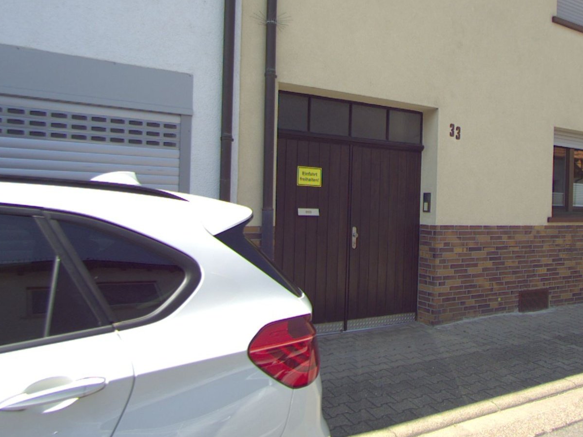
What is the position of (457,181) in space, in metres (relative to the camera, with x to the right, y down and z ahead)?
(2.11, -0.44, 5.93)

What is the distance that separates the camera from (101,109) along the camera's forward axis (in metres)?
4.01

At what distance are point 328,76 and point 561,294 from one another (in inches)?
194

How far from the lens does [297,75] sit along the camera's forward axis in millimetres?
4854

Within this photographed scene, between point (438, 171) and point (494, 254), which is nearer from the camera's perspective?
point (438, 171)

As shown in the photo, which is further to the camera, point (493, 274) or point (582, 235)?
point (582, 235)

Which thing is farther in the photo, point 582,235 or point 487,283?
point 582,235

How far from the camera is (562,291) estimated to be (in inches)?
273

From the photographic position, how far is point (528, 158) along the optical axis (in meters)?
6.51

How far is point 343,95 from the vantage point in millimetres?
5363

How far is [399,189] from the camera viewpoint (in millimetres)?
5956

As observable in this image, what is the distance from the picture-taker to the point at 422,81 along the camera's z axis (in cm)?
558

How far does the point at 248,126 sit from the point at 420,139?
241cm

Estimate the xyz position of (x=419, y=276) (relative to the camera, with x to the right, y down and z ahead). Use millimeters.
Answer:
(1605, 693, 5892)

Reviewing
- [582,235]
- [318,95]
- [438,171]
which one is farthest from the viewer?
[582,235]

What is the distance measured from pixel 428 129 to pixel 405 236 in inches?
51.6

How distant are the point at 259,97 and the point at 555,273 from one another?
16.8 ft

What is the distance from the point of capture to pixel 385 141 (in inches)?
264

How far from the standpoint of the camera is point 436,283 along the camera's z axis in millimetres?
5779

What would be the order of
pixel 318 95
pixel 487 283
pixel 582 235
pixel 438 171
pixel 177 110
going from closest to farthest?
pixel 177 110 < pixel 318 95 < pixel 438 171 < pixel 487 283 < pixel 582 235

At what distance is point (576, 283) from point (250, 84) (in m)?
5.81

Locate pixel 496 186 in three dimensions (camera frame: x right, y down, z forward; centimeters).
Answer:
(276, -41, 624)

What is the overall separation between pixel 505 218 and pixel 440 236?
125 cm
